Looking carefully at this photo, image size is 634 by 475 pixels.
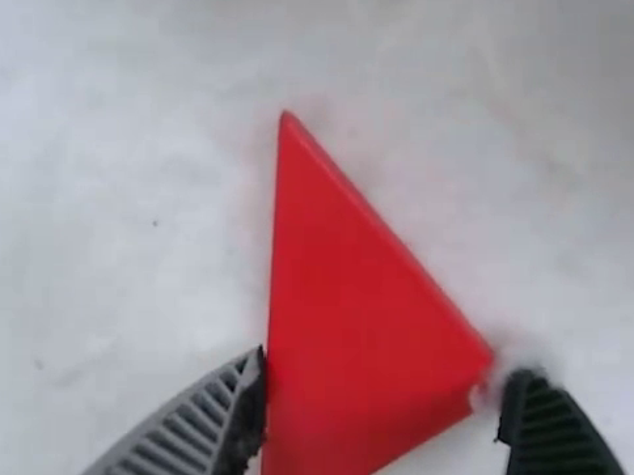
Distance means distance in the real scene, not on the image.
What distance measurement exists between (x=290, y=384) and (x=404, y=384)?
0.023 metres

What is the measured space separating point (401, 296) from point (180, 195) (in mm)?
48

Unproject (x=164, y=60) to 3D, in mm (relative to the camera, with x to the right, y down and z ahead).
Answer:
(-28, -32, 110)

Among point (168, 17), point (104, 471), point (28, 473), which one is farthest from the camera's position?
point (28, 473)

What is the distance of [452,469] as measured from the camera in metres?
0.131

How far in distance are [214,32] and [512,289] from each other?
0.074 m

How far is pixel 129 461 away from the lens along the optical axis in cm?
8.9

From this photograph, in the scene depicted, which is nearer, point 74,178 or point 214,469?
point 214,469

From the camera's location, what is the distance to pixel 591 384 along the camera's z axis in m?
0.121

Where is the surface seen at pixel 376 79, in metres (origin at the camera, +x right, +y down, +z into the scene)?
(0.011, -0.028, 0.106)

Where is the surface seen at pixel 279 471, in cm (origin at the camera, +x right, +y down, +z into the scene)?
(-0.8, 5.2, 12.8)

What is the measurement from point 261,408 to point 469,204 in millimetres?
57

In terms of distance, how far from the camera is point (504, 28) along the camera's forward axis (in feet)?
0.332

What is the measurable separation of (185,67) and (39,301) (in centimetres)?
6.3

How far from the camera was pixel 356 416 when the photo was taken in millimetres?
120

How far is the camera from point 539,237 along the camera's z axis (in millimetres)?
112

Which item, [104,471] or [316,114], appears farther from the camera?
[316,114]

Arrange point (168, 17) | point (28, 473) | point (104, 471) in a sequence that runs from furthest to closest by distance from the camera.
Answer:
point (28, 473), point (168, 17), point (104, 471)

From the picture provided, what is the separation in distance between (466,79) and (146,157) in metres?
0.062

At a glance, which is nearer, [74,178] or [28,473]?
[74,178]

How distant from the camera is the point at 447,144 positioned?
108mm

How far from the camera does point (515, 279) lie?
0.378ft

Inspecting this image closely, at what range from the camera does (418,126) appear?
10.8 cm
